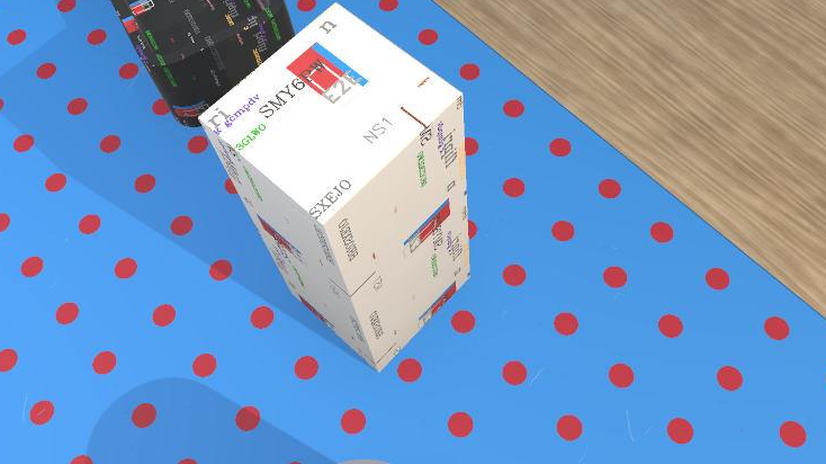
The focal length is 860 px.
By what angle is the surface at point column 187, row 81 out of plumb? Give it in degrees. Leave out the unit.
0
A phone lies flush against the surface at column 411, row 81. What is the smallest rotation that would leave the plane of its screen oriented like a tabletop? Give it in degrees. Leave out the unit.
0
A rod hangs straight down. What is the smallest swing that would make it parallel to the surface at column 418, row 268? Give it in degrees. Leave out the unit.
0
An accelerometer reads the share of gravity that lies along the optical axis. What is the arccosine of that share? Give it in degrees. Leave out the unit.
26
